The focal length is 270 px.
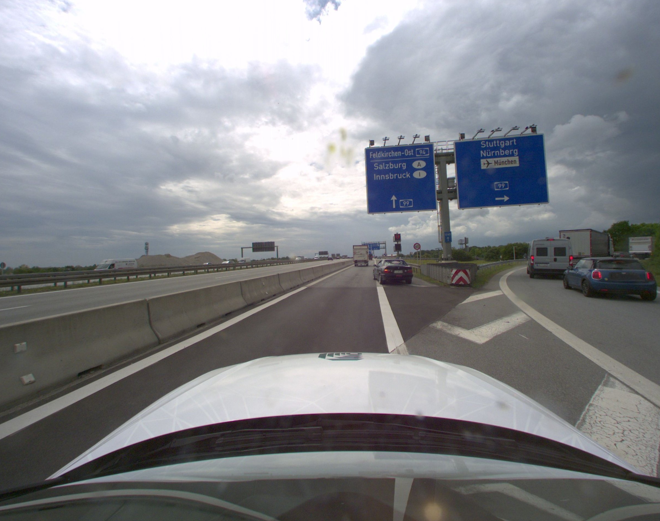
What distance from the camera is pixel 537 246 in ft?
52.9

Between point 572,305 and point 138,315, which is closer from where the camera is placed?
point 138,315

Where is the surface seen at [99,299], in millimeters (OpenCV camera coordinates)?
(-9437, 1552, 11261)

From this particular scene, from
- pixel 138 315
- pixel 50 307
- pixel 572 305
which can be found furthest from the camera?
pixel 50 307

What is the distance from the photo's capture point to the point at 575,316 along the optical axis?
6418 mm

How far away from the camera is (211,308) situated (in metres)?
6.71

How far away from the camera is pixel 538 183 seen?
811 inches

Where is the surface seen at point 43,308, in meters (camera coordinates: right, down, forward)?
(-9.64, 1.59, 9.30)

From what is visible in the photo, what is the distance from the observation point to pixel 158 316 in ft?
16.8

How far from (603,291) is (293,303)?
10.8m

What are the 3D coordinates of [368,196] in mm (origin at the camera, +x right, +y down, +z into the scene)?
(3267, -5382, 22320)

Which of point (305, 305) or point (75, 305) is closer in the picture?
point (305, 305)

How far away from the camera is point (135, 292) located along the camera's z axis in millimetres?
13442

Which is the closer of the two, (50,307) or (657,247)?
(50,307)

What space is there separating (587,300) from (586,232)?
26.5 meters

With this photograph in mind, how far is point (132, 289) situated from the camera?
583 inches

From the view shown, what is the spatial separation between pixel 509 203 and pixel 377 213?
1057cm

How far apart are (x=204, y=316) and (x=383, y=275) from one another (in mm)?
9015

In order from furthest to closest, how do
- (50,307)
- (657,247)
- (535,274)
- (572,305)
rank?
(657,247) → (535,274) → (50,307) → (572,305)

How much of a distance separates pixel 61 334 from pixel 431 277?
1557 cm

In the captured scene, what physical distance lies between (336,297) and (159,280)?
16.7m

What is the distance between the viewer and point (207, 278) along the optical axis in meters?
22.5

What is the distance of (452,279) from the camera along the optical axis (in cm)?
1257
